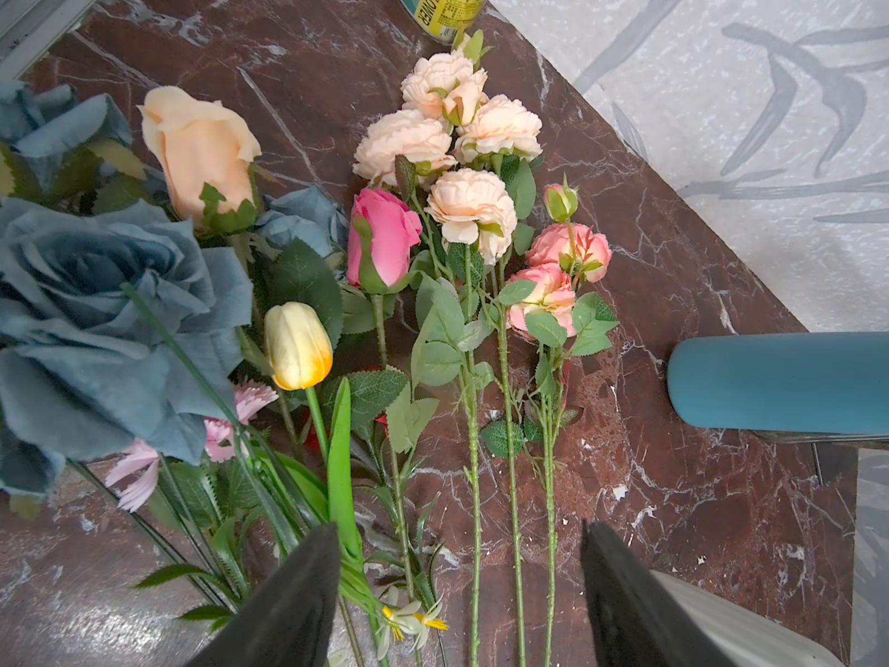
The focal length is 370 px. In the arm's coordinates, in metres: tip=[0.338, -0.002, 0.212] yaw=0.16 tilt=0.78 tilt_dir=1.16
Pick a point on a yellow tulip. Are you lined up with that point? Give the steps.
Yellow tulip: pixel (298, 351)
Going straight down, the gripper lands at: (348, 463)
Gap right in the picture ≈ -0.032 m
Gap up in the picture ≈ 0.058 m
Picture right, in the arm's axes = (cos(yaw), sin(yaw)) = (cos(0.16), sin(0.16)) = (0.987, 0.159)
Picture up, in the arm's axes = (-sin(yaw), cos(yaw)) = (-0.159, 0.987)
Move = gap right × picture right + gap up × picture up = -0.032 × (0.987, 0.159) + 0.058 × (-0.159, 0.987) = (-0.041, 0.052) m
New position = tip + move = (0.338, -0.002) + (-0.041, 0.052) = (0.297, 0.050) m
Length of the move = √((-0.041)² + 0.052²) = 0.066 m
Lined up (within 0.02 m)? 0.066 ≥ 0.02, so no
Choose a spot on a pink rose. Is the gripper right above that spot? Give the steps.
Pink rose: pixel (391, 225)
Going straight down, the gripper lands at: (348, 463)
Gap right in the picture ≈ 0.015 m
Gap up in the picture ≈ 0.129 m
Picture right, in the arm's axes = (cos(yaw), sin(yaw)) = (cos(0.16), sin(0.16)) = (0.987, 0.159)
Picture up, in the arm's axes = (-sin(yaw), cos(yaw)) = (-0.159, 0.987)
Move = gap right × picture right + gap up × picture up = 0.015 × (0.987, 0.159) + 0.129 × (-0.159, 0.987) = (-0.006, 0.130) m
New position = tip + move = (0.338, -0.002) + (-0.006, 0.130) = (0.332, 0.128) m
Length of the move = √((-0.006)² + 0.130²) = 0.130 m
Lined up (within 0.02 m)? 0.130 ≥ 0.02, so no
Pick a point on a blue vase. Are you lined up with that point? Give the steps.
Blue vase: pixel (805, 383)
Going straight down, the gripper lands at: (348, 463)
Gap right in the picture ≈ 0.378 m
Gap up in the picture ≈ 0.045 m
Picture right, in the arm's axes = (cos(yaw), sin(yaw)) = (cos(0.16), sin(0.16)) = (0.987, 0.159)
Picture up, in the arm's axes = (-sin(yaw), cos(yaw)) = (-0.159, 0.987)
Move = gap right × picture right + gap up × picture up = 0.378 × (0.987, 0.159) + 0.045 × (-0.159, 0.987) = (0.366, 0.105) m
New position = tip + move = (0.338, -0.002) + (0.366, 0.105) = (0.704, 0.103) m
Length of the move = √(0.366² + 0.105²) = 0.381 m
Lined up (within 0.02 m)? 0.381 ≥ 0.02, so no
